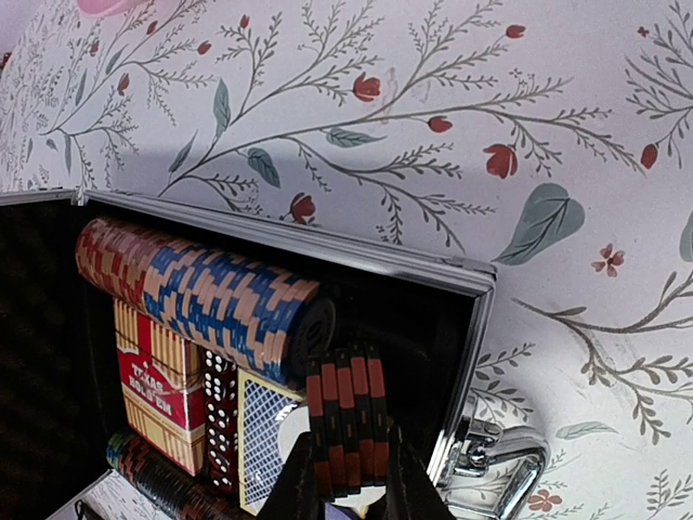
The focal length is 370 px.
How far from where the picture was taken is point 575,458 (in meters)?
0.11

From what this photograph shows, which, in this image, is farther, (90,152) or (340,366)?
(90,152)

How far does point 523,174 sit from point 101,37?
0.983 ft

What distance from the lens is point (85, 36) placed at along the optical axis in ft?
0.71

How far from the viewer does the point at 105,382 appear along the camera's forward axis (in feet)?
0.60

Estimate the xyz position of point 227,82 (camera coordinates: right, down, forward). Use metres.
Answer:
(-0.056, -0.082, 0.154)

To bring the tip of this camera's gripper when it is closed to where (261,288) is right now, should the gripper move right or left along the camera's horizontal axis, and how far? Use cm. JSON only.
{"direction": "left", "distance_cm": 2.8}

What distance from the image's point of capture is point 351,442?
0.07m

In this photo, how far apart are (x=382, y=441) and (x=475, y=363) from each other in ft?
0.11

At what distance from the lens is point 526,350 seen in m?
0.12

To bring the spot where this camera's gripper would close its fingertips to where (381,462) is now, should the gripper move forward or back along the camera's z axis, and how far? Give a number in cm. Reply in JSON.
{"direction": "back", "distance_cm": 2.1}

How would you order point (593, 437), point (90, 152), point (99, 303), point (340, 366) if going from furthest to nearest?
point (90, 152) → point (99, 303) → point (593, 437) → point (340, 366)

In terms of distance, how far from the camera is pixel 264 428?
13.7 centimetres

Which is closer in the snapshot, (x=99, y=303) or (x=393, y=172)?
(x=393, y=172)

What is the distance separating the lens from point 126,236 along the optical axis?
0.473 feet

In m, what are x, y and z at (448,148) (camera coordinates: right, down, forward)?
(0.034, -0.037, 0.118)

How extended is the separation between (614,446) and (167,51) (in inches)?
11.30

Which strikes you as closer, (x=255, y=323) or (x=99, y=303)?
(x=255, y=323)

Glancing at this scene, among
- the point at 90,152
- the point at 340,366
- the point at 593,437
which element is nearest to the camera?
the point at 340,366

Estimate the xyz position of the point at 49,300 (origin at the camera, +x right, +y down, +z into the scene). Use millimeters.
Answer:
(-171, 24, 163)

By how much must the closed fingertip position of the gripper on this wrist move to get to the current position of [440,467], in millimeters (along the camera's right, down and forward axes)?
(27, 12, 6)

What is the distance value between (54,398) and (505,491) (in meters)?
0.25

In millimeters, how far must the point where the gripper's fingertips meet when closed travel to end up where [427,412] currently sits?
23

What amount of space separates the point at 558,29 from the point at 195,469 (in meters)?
0.26

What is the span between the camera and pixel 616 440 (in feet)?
0.34

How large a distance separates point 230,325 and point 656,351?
0.14m

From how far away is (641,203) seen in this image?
0.303 feet
